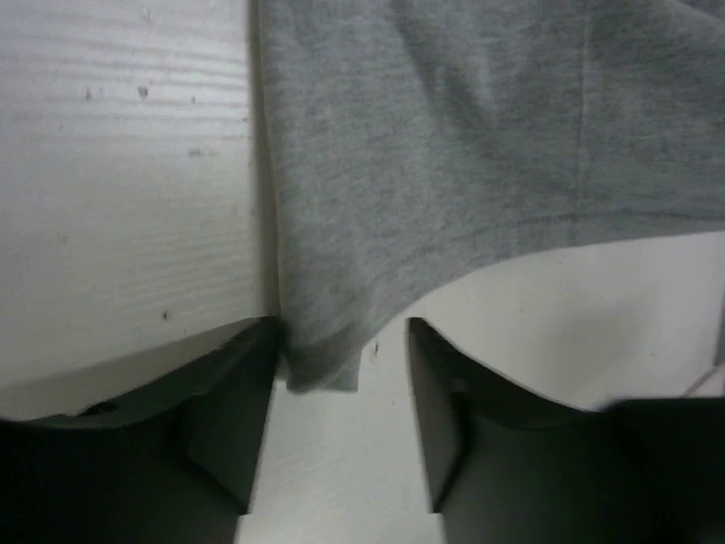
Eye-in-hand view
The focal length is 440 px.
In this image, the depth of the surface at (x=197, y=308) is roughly 5.4 inches.
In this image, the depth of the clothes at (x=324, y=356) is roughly 6.3 inches.
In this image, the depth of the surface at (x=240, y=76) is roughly 5.2 inches.
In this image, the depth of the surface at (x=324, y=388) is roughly 6.8 inches.
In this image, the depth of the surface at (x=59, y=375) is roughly 4.6 inches.
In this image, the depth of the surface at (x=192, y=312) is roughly 5.3 inches.
